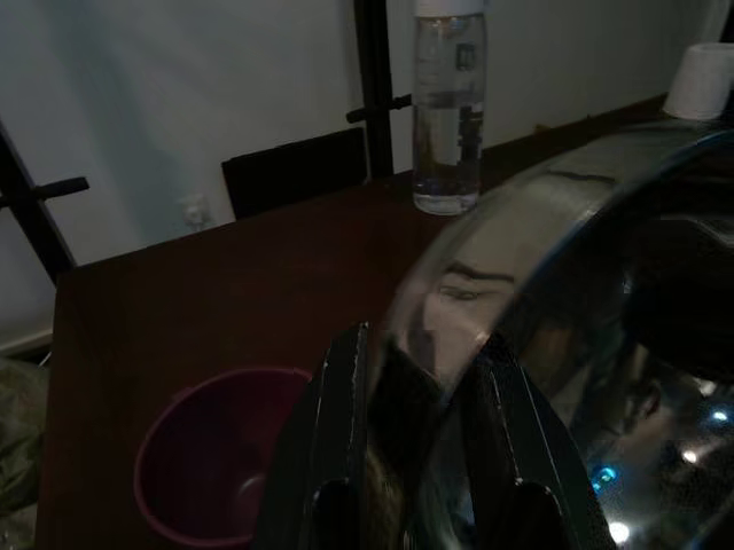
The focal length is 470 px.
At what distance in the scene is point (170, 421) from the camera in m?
0.240

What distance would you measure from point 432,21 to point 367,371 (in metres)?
0.423

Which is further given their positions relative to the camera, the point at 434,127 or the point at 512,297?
the point at 434,127

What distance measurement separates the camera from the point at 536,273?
0.240ft

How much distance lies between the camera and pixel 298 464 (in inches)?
2.67

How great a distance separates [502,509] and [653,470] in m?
0.143

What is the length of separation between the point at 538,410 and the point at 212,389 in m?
0.216

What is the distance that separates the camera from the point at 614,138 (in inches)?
3.73

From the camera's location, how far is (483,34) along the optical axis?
412 millimetres

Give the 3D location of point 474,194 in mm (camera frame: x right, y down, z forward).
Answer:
(111, -87, 502)

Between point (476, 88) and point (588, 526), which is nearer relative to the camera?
point (588, 526)

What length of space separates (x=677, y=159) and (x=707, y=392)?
0.429 feet

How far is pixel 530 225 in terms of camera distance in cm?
8.0

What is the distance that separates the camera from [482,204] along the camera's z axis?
98 mm

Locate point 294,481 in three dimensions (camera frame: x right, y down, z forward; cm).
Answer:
(-1.1, 2.9, 6.6)

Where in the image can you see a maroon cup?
[218, 453]

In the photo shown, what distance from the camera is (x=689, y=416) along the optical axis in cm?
17.3

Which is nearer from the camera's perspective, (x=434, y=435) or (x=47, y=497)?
(x=434, y=435)
